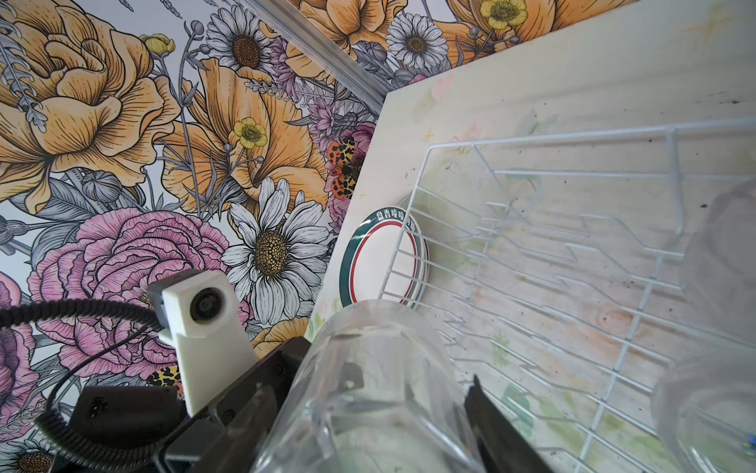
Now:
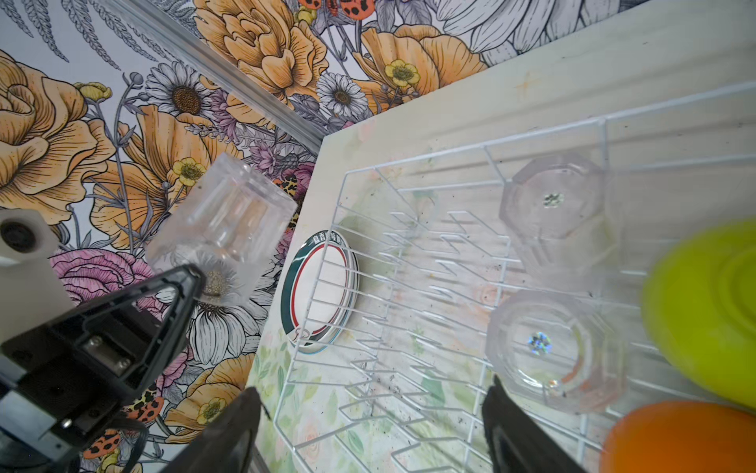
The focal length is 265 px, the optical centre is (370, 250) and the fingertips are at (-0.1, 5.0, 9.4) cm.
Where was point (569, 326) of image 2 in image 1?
out of view
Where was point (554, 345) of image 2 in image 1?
out of view
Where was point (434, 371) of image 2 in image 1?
[520, 388]
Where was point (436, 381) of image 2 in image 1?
[521, 399]
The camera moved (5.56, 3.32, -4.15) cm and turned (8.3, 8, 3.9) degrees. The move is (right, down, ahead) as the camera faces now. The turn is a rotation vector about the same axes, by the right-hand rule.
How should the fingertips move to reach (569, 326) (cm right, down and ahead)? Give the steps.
Same point in image 1: out of view, so can't triangulate
Depth by eye ≈ 15.7 cm
Right of the camera ≈ 11.8 cm
Down from the camera ≈ 4.2 cm
Offset = (right, down, depth) - fingertips = (11.8, 4.2, 15.7) - (-0.1, 5.0, 9.4) = (11.9, -0.8, 6.3) cm
If I closed now, would that point be between the fingertips? no
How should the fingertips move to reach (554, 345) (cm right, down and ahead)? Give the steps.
Same point in image 1: out of view, so can't triangulate
Depth by eye ≈ 16.2 cm
Right of the camera ≈ 11.3 cm
Down from the camera ≈ 5.4 cm
Offset = (right, down, depth) - fingertips = (11.3, 5.4, 16.2) - (-0.1, 5.0, 9.4) = (11.4, 0.4, 6.8) cm
If I closed now, would that point be between the fingertips? no
